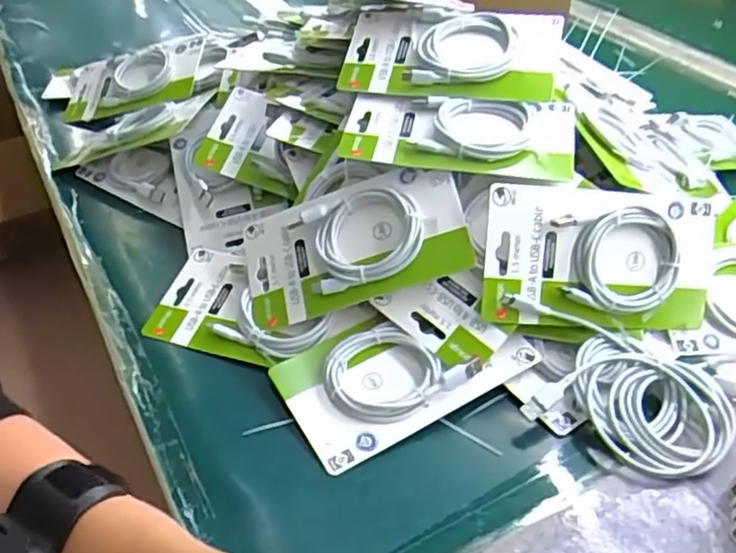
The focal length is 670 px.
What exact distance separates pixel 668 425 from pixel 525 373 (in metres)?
0.101

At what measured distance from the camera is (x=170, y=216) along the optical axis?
2.167ft

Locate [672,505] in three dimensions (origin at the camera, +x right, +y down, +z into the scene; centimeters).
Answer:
(19.3, 14.5, 42.3)

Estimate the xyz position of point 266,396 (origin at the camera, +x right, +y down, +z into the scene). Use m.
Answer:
(-0.074, 0.088, 0.484)

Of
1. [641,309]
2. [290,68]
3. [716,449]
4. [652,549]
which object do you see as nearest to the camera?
[652,549]

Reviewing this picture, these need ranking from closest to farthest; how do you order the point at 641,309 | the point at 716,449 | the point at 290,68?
the point at 716,449 < the point at 641,309 < the point at 290,68

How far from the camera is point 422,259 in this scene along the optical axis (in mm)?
495

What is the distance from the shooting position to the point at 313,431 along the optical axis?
1.502ft

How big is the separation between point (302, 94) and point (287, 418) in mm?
333

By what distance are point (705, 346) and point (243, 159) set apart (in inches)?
16.74

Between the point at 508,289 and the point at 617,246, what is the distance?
3.47 inches

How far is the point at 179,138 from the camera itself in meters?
0.675

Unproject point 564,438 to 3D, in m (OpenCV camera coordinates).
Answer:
(0.137, 0.112, 0.464)

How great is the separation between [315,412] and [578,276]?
0.217m

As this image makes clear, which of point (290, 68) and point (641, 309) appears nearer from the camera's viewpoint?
point (641, 309)

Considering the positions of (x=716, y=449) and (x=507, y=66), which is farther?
(x=507, y=66)

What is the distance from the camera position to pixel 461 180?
51.6cm

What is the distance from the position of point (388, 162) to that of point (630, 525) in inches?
12.05

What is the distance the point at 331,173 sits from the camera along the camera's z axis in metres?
0.558

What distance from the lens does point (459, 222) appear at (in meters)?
0.500

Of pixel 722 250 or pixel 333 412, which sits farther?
pixel 722 250

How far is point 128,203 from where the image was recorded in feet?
2.239

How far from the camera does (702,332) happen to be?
528 millimetres
